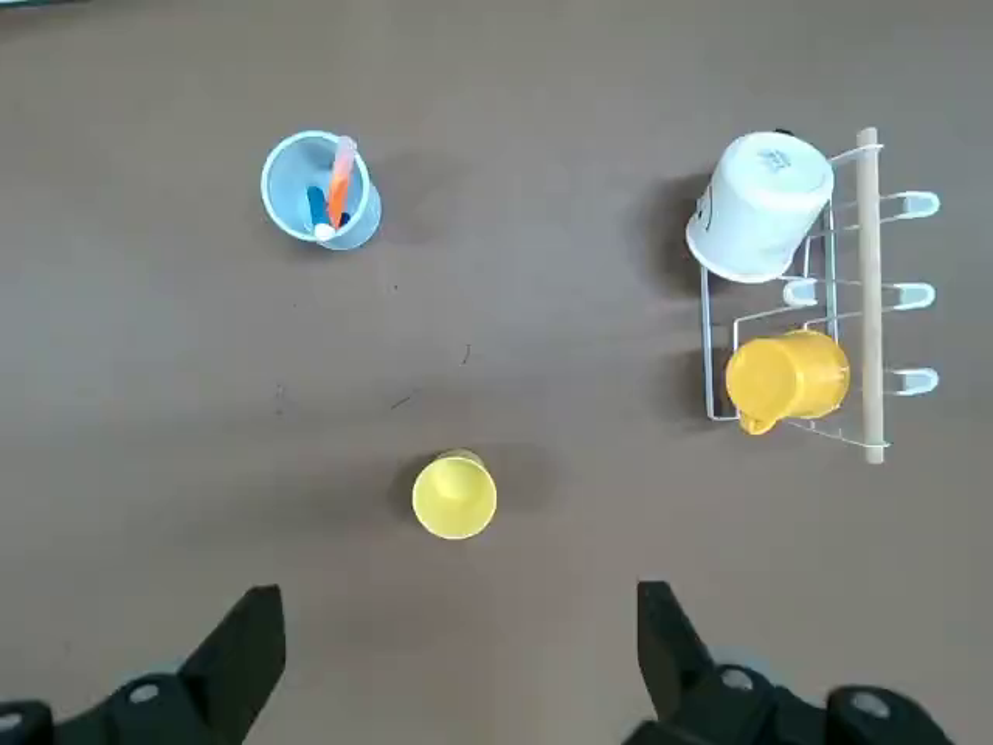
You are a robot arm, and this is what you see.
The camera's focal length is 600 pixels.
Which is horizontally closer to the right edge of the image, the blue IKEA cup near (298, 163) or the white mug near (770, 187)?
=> the white mug
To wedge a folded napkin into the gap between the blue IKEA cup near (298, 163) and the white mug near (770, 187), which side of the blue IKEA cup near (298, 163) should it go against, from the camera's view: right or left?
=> right
